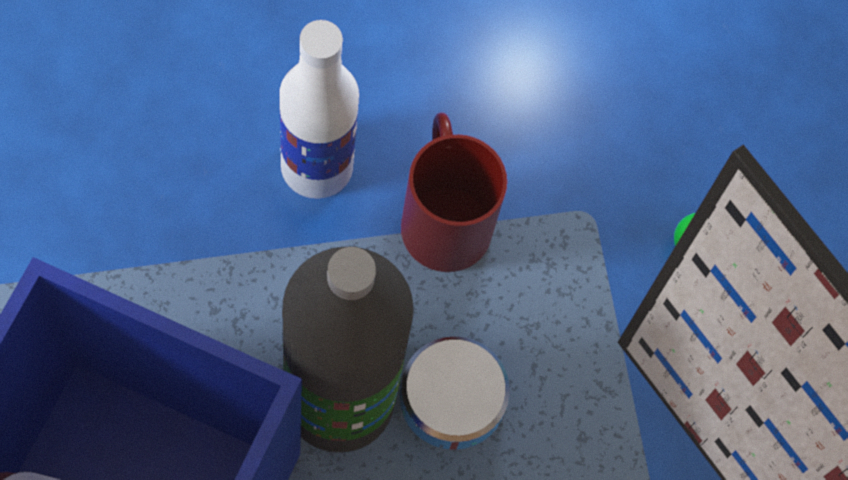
- Measure the straight-line distance from the can seen at 454,392 to the mug seen at 455,195.
- about 0.18 metres
- I want to know how far point 294,171 is from the camera.
- about 1.39 metres
- What's the distance to the can seen at 454,392 from the camera position?
- about 1.34 metres
- Give an estimate of the distance between point 405,32 and the bottle seen at 346,344.
- about 0.44 metres
- In three-dimensional space, how far apart are point 56,355 and point 641,125?
- about 0.53 metres
- Which of the bottle seen at 346,344 and the mug seen at 455,195 is the camera farther from?
- the mug
